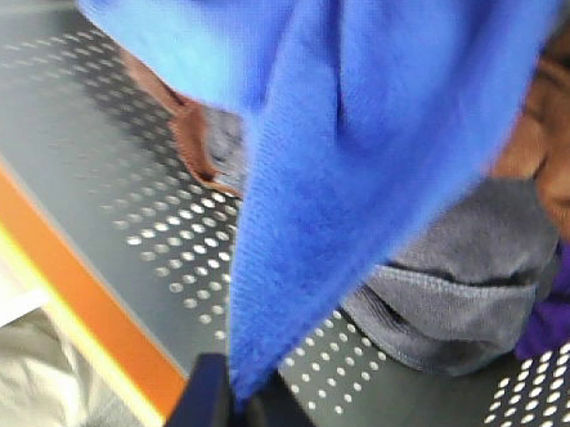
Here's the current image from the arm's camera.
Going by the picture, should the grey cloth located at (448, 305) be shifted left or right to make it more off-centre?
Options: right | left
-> right
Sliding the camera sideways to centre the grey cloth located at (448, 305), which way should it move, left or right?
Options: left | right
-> right
